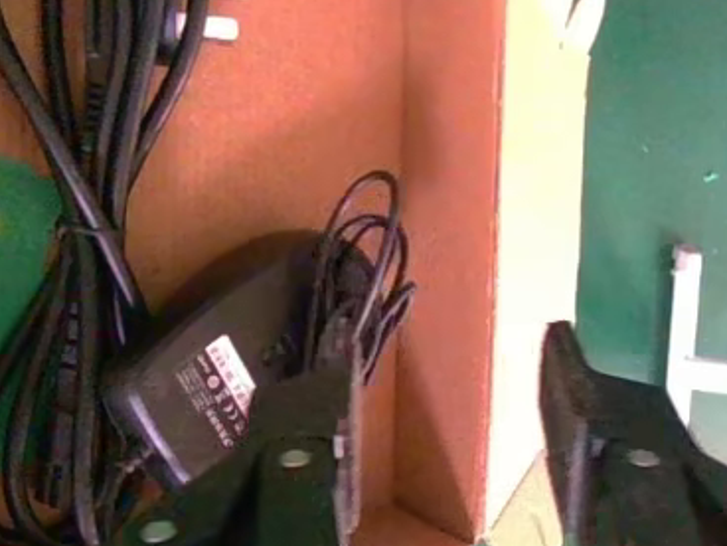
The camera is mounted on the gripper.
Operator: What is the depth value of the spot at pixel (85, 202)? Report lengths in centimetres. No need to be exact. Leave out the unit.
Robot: 26
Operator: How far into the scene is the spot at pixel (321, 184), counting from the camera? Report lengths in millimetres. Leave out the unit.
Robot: 335
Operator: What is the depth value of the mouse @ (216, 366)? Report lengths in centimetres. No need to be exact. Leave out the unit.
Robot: 27
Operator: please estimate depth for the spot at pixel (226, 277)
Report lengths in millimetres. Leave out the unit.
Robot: 287
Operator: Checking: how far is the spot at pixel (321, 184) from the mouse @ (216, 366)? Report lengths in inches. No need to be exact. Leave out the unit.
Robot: 4
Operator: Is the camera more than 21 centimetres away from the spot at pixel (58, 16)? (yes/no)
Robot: yes
